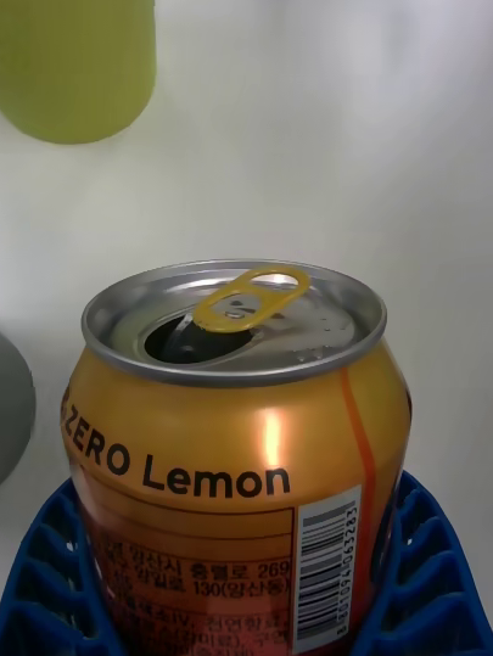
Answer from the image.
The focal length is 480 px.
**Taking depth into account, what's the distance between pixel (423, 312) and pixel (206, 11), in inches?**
roughly 15.0 in

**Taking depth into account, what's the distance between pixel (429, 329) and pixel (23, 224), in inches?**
roughly 14.7 in

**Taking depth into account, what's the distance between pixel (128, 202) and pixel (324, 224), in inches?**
roughly 7.2 in

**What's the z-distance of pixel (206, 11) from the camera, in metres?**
roughly 0.488 m

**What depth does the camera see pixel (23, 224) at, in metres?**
roughly 0.420 m

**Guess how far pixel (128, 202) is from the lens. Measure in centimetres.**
roughly 43.3 cm

